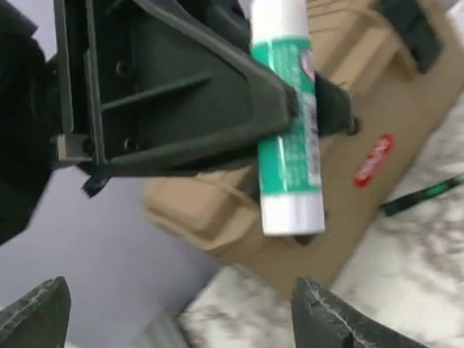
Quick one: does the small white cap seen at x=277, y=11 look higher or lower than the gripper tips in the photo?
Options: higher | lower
higher

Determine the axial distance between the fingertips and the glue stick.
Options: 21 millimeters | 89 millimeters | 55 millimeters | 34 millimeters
55 millimeters

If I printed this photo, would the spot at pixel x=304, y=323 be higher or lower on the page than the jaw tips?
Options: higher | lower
lower

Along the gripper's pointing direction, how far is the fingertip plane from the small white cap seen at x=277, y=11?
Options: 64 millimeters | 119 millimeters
64 millimeters

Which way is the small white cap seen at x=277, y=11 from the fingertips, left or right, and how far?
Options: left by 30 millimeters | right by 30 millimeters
right by 30 millimeters

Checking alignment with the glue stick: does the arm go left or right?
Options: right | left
right

